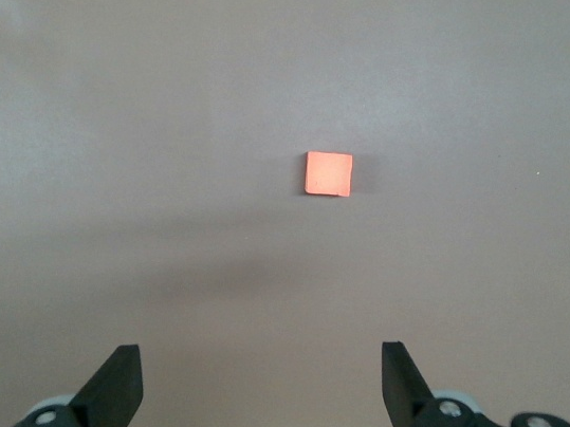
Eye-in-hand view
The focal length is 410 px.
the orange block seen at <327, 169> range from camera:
59.3 cm
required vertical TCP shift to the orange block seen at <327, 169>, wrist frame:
5.4 cm up
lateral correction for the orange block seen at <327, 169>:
right
